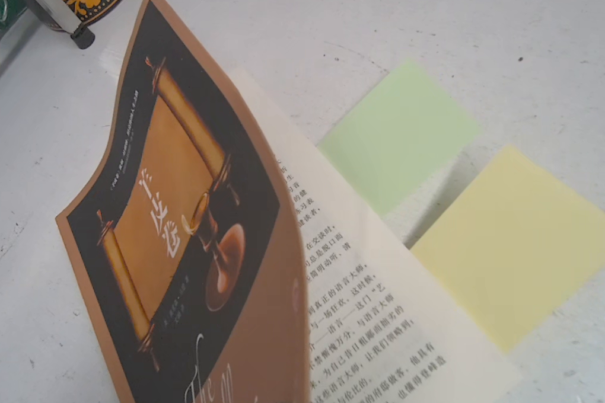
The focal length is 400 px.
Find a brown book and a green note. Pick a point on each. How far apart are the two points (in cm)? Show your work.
Brown book: pixel (183, 207), depth ≈ 19.2 cm
Green note: pixel (398, 136), depth ≈ 20.2 cm
Difference across the image ≈ 11.2 cm
Depth difference = 20.2 − 19.2 = 1.0 cm
Distance = √(difference across the image² + depth difference²) = √(11.2² + 1.0²) = 11.2 cm
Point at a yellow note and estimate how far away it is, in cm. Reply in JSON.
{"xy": [523, 243], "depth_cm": 16.7}
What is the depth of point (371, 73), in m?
0.222
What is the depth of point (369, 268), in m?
0.182
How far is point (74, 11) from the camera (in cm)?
30.7
